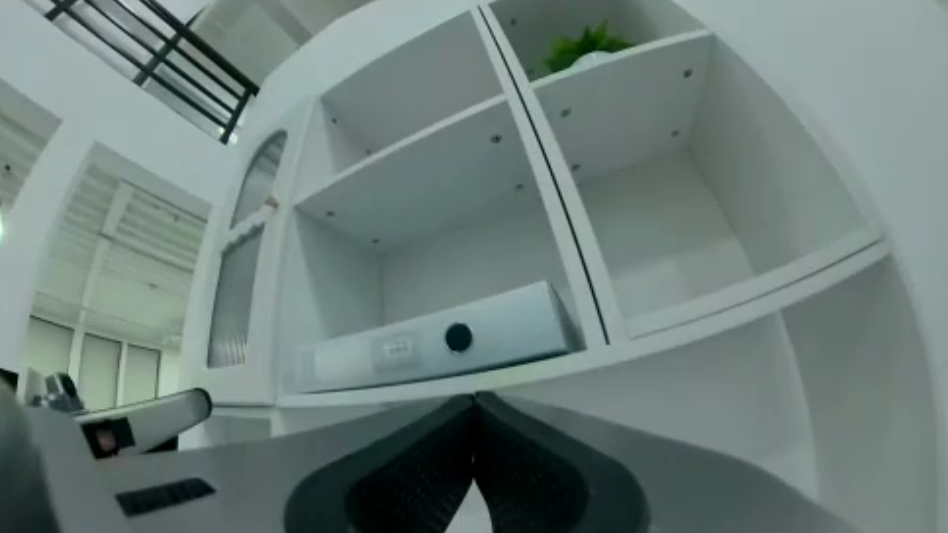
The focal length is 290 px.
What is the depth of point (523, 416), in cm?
8.5
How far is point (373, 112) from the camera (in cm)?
65.8
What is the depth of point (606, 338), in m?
0.220
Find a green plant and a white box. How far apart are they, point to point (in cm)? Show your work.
Green plant: at (586, 48), depth ≈ 41.4 cm
White box: at (431, 332), depth ≈ 26.9 cm
Difference across the image ≈ 46.6 cm
Depth difference = 41.4 − 26.9 = 14.5 cm
Total distance = √(difference across the image² + depth difference²) = √(46.6² + 14.5²) = 48.8 cm
